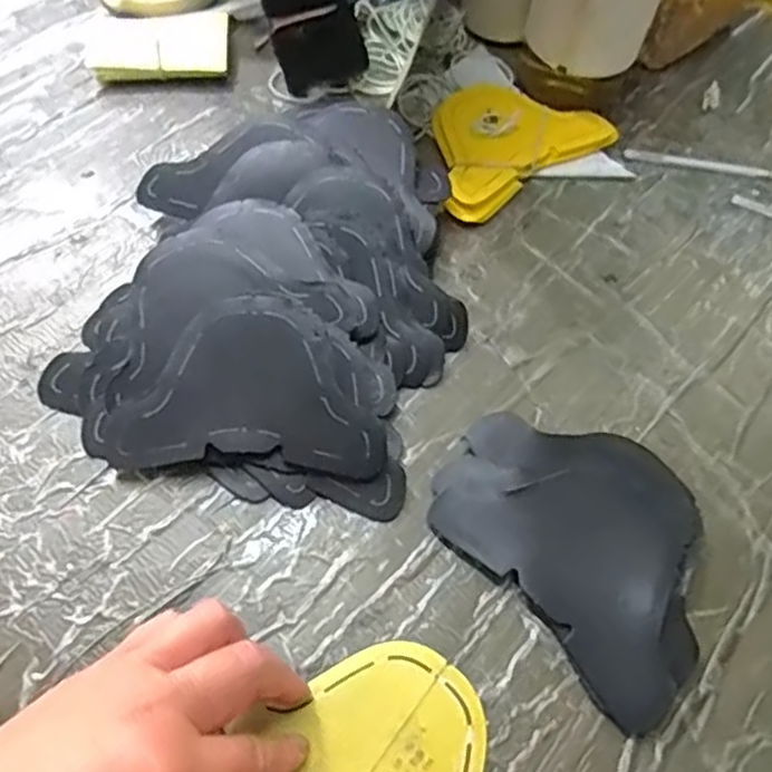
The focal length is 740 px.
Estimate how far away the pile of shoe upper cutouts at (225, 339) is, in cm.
42.0
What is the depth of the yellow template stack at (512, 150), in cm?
50.7
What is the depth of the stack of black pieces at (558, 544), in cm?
36.3
